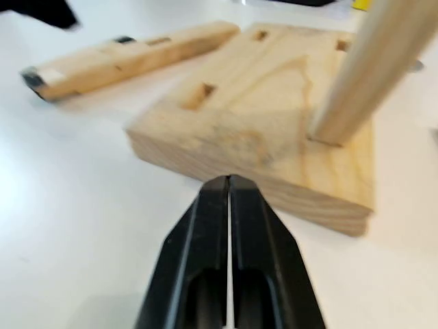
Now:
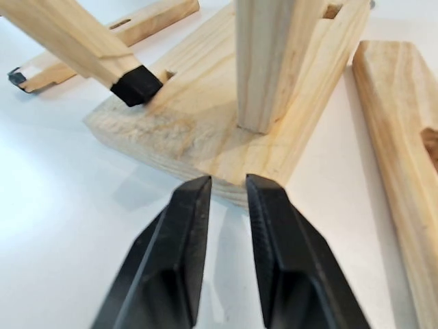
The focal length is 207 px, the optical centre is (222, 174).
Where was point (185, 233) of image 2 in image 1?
on the gripper
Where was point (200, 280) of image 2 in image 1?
on the gripper
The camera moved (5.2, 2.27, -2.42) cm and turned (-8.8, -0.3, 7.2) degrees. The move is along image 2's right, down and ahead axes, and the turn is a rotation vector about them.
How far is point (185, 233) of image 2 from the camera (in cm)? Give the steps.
Match in image 1: it moves with the camera, so can't triangulate
Estimated depth: about 6.2 cm
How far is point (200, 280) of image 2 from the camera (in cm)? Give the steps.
Match in image 1: it moves with the camera, so can't triangulate
Estimated depth: about 7.3 cm
